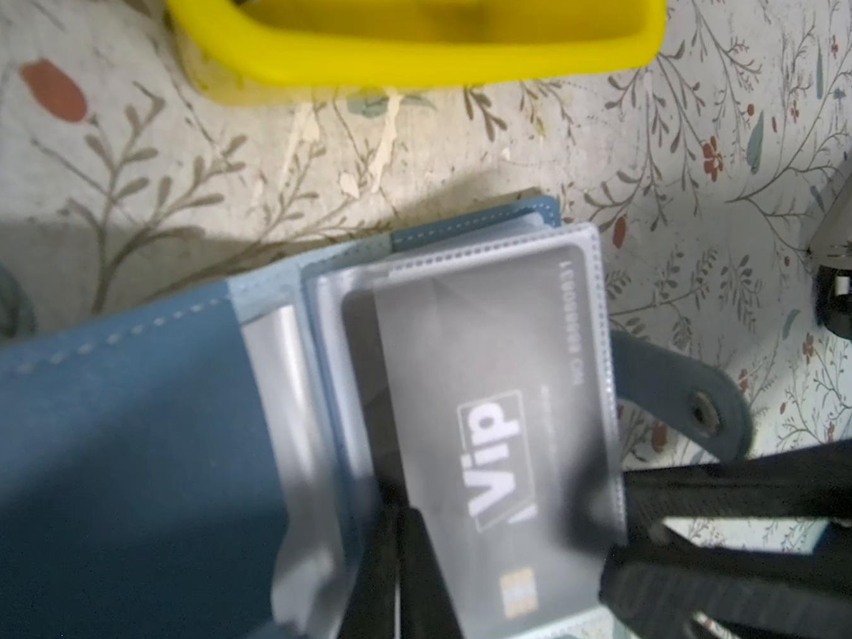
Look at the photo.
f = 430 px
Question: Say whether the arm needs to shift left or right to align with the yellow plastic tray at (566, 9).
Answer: right

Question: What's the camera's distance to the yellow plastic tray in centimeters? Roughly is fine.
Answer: 9

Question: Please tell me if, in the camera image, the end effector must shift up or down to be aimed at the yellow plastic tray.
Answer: up

